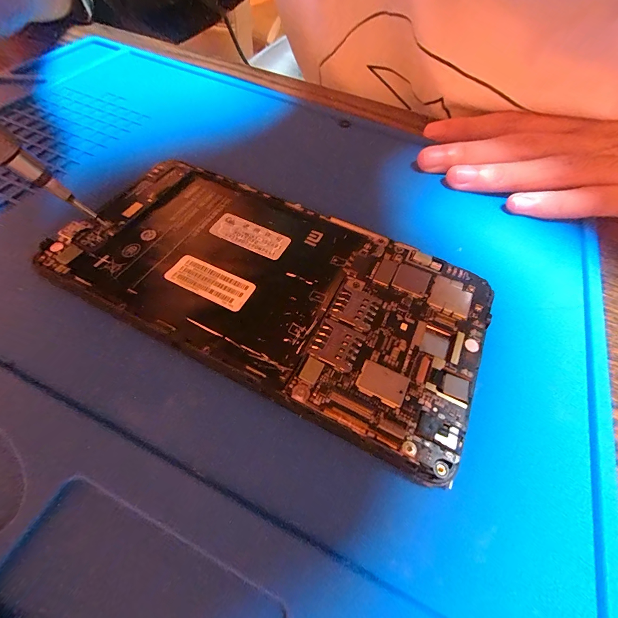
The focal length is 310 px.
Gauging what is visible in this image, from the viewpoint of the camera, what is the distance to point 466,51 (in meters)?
0.155

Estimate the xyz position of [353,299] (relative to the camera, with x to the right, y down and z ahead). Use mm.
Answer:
(15, -3, 100)

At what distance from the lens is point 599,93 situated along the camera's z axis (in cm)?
13.4

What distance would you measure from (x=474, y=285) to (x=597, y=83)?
0.118 metres

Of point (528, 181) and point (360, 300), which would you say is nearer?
point (360, 300)

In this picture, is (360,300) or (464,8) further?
(464,8)

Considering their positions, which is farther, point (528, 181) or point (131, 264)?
point (528, 181)

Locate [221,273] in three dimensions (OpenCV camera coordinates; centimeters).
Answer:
(-3.1, -1.2, 10.8)

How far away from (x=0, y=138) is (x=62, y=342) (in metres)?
0.064

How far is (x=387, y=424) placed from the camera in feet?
0.264

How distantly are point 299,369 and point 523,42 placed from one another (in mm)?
184

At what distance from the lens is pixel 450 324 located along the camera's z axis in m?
0.097

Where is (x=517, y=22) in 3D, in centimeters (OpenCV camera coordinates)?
(9.6, -13.2, 13.9)

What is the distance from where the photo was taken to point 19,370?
0.335ft

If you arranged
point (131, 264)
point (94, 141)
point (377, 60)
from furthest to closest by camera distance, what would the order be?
point (377, 60) → point (94, 141) → point (131, 264)

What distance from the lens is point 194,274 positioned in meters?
0.108

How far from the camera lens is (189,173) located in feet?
0.438

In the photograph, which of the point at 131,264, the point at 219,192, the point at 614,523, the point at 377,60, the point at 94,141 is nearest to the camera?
the point at 614,523

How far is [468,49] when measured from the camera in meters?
0.154

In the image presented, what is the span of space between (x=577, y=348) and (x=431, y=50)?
0.537 feet

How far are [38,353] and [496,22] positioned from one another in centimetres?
23.8

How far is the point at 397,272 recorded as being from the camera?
0.107 meters

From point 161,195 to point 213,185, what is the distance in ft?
0.071
